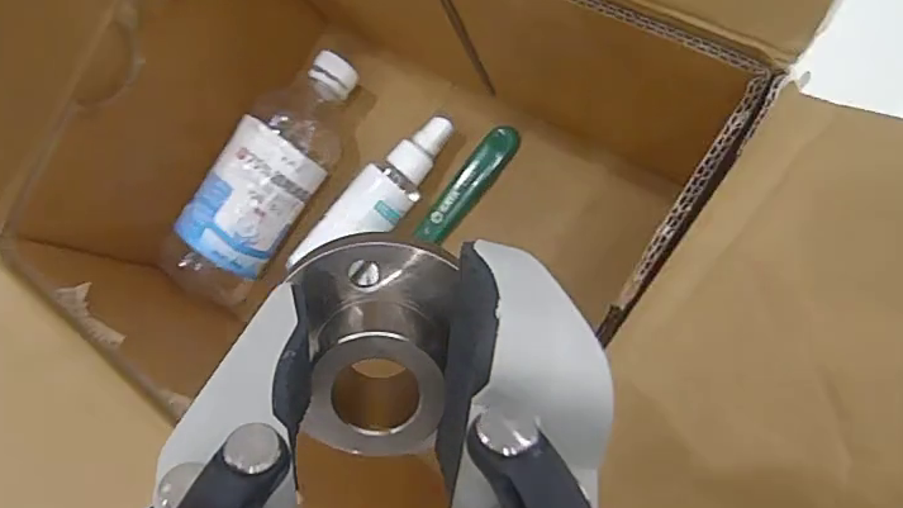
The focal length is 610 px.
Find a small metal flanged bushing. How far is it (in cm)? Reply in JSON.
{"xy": [378, 300], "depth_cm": 13.2}
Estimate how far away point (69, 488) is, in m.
0.266
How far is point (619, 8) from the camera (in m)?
0.212
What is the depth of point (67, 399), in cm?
28.3
